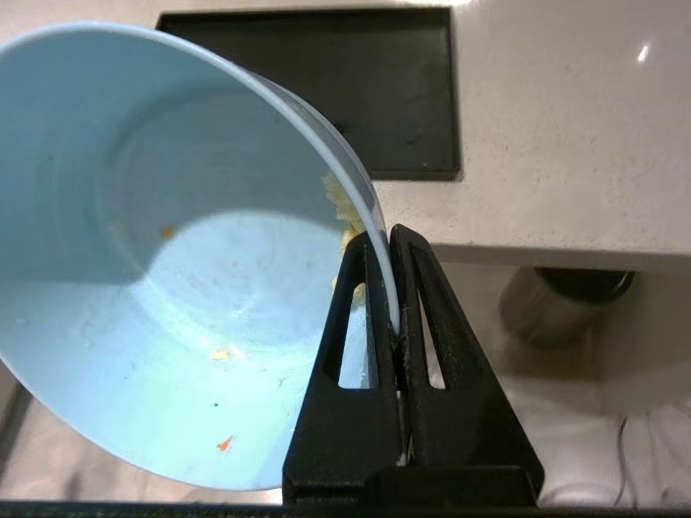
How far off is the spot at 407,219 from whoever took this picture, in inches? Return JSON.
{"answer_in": 16.9}
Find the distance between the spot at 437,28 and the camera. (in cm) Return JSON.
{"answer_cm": 53.4}
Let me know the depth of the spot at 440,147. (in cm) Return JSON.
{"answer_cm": 46.0}
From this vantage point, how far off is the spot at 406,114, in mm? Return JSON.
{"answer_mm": 484}
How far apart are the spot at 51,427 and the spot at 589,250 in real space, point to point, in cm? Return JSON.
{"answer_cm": 134.7}
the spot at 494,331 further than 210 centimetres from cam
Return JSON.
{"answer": false}
